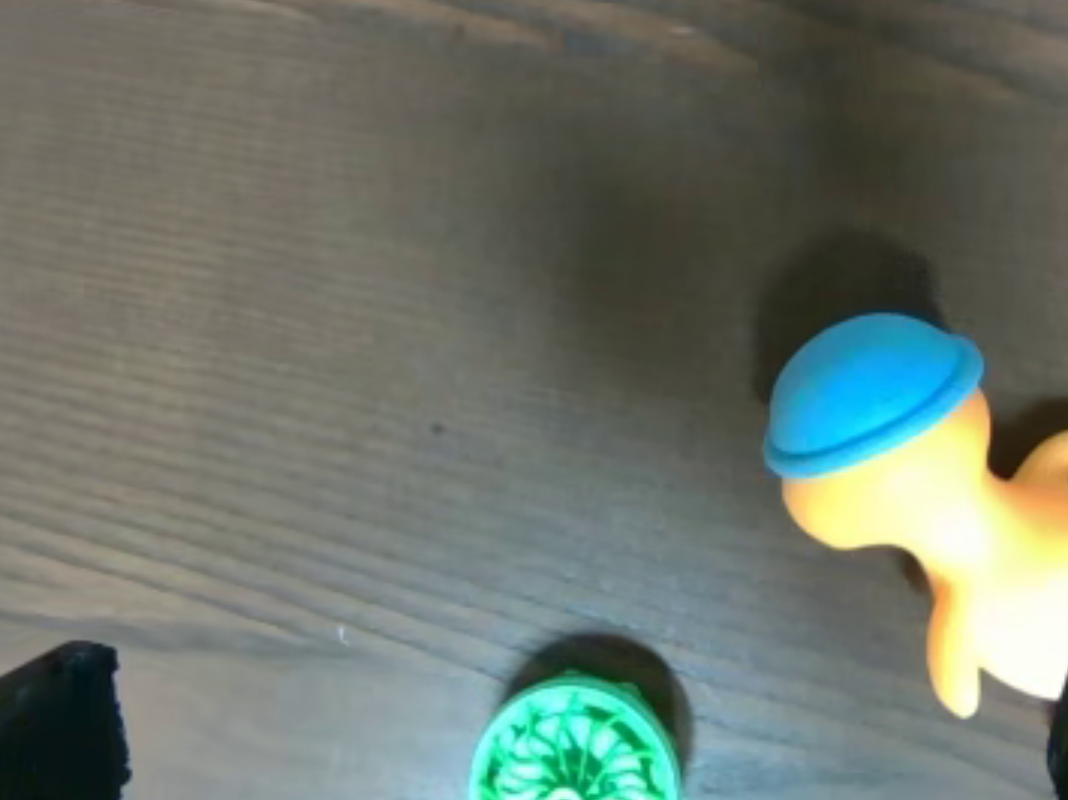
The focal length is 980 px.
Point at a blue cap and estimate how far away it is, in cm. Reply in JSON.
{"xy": [876, 380], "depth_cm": 21.3}
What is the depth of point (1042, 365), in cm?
25.7
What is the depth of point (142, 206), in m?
0.298
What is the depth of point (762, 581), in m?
0.258
